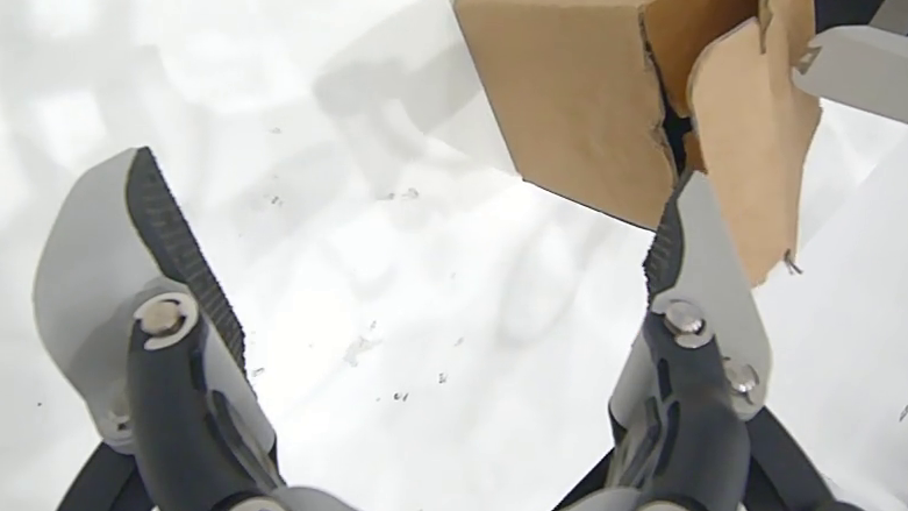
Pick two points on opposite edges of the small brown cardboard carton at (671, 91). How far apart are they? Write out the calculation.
Physical size ≈ 10.0 cm
Edge pixels: (489, 102), (793, 85)
Size in the image = √((793 − 489)² + (102 − 85)²) = 304 px
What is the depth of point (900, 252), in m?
2.877
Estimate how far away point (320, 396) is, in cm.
21.4
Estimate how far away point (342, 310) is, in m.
0.208
